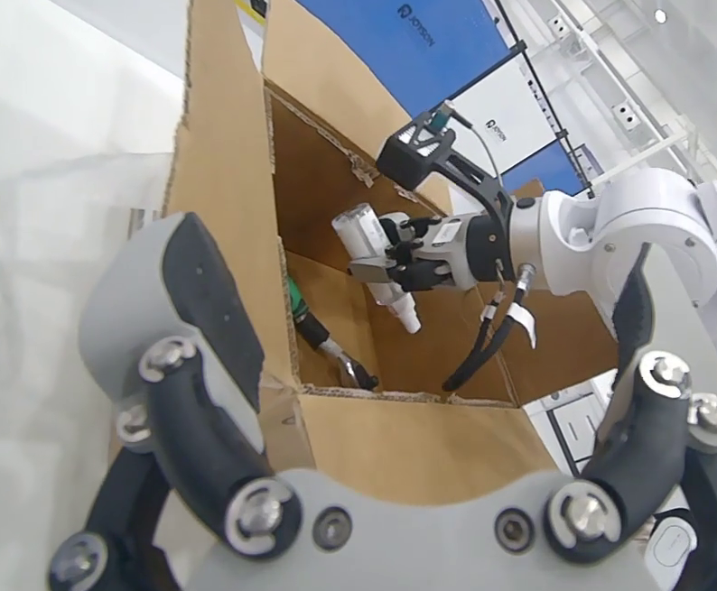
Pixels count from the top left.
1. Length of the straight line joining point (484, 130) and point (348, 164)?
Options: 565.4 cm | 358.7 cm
358.7 cm
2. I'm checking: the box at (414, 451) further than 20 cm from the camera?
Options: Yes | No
Yes
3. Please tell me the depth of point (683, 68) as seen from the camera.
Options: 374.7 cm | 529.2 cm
529.2 cm
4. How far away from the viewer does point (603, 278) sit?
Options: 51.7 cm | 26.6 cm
26.6 cm
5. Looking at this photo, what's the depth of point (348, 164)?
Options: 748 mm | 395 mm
395 mm
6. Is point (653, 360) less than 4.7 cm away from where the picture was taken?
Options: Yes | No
No
